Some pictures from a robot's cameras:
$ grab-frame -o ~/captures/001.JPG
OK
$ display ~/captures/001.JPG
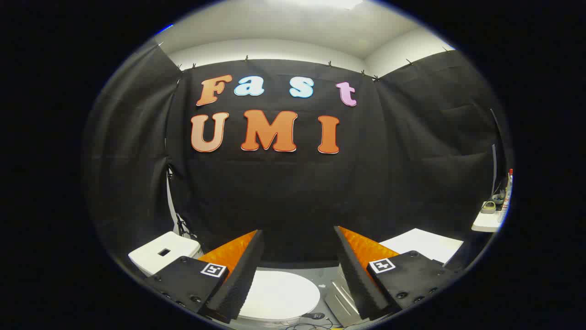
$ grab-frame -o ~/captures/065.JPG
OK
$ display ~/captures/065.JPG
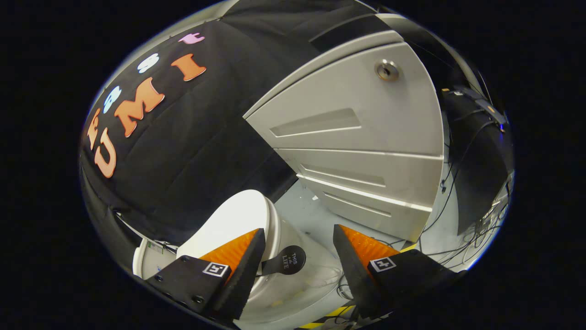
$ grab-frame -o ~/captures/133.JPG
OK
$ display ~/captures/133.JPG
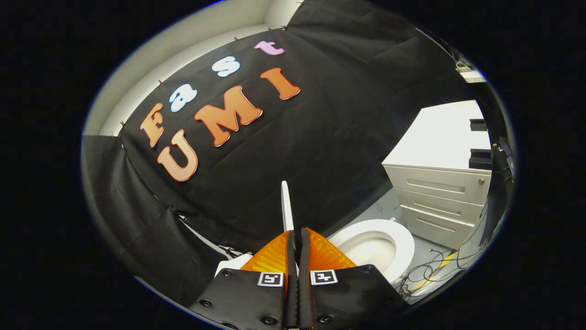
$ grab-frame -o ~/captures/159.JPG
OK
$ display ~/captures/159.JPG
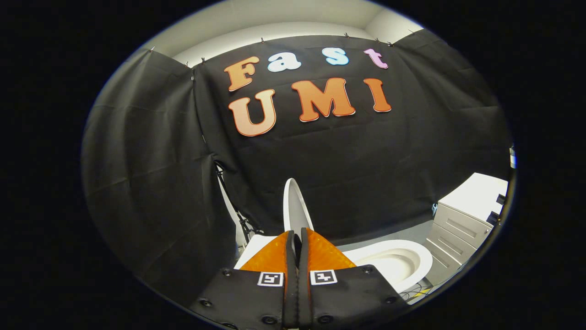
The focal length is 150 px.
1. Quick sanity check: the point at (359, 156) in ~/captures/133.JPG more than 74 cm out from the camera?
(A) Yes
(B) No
(A) Yes
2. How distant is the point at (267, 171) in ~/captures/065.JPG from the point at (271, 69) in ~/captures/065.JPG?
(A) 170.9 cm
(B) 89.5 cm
(B) 89.5 cm
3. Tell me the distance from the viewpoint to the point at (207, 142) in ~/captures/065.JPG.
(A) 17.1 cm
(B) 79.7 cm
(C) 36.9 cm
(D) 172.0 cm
(B) 79.7 cm
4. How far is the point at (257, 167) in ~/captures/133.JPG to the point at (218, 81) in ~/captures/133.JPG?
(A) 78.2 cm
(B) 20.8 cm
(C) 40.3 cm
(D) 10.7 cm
(A) 78.2 cm
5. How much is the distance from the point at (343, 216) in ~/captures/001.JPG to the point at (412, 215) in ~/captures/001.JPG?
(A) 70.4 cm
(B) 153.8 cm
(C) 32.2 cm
(A) 70.4 cm
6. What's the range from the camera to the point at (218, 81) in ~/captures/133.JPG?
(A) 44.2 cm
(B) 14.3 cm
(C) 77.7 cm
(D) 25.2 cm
(C) 77.7 cm
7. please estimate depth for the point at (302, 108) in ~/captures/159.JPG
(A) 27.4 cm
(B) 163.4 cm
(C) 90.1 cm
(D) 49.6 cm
(C) 90.1 cm
